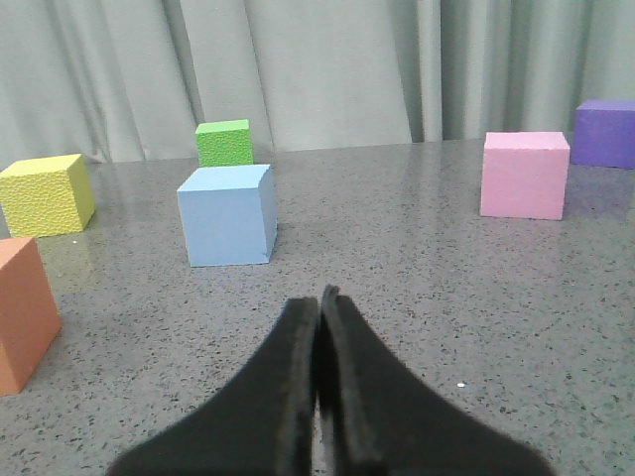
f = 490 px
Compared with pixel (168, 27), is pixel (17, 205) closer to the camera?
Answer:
yes
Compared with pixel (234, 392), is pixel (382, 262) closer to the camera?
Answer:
no
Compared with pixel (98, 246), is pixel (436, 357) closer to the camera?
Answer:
yes
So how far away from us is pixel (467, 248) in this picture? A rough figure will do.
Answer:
~363 mm
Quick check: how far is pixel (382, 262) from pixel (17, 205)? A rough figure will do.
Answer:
~328 mm
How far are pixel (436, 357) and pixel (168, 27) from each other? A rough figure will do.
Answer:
~565 mm
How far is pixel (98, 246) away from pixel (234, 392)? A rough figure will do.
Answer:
~391 mm
